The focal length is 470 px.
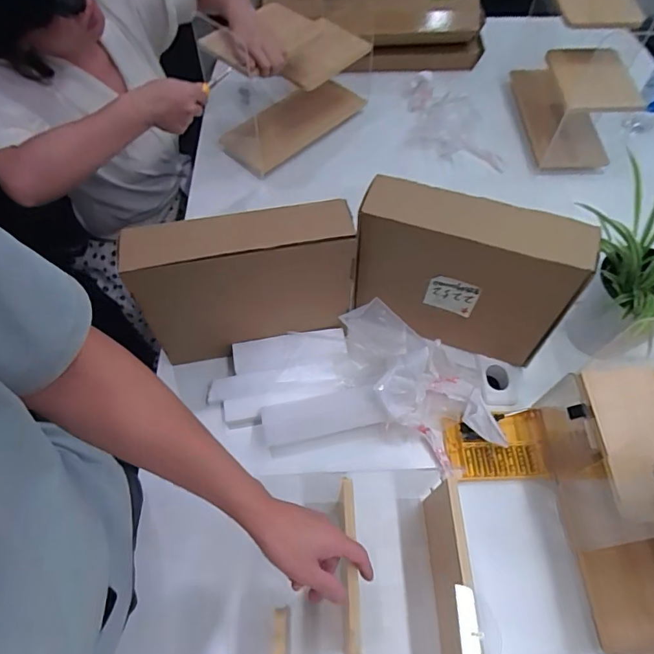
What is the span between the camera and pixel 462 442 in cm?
74.5

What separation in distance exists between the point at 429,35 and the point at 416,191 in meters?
0.71

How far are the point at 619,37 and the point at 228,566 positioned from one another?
46.27 inches

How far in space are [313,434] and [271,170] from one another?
640 millimetres

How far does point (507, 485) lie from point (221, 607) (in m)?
0.46

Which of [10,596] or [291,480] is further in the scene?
[291,480]

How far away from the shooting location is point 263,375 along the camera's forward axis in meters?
0.79

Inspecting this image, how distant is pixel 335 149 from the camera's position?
1099 millimetres

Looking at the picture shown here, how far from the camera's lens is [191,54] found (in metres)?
1.04

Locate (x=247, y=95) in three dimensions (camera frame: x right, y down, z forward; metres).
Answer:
(-0.199, -0.576, 1.198)

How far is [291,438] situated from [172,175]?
0.77 meters

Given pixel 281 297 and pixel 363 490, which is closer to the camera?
pixel 363 490

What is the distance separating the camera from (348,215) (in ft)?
2.17

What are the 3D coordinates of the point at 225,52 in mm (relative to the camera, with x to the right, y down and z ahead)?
(-189, -505, 887)

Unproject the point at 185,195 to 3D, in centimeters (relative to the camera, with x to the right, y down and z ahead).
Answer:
(-36.4, -33.5, 121.5)

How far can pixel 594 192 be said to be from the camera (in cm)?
107.6

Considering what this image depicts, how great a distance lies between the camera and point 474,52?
1.20m

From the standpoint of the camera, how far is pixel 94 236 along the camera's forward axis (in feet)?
3.85

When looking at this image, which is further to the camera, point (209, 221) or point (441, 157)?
point (441, 157)

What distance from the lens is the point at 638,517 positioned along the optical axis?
55.8 centimetres

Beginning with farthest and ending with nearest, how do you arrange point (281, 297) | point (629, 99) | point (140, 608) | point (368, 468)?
point (629, 99) → point (281, 297) → point (368, 468) → point (140, 608)

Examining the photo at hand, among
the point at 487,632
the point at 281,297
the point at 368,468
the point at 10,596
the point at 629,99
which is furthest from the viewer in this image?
the point at 629,99

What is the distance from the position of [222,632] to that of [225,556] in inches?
3.80
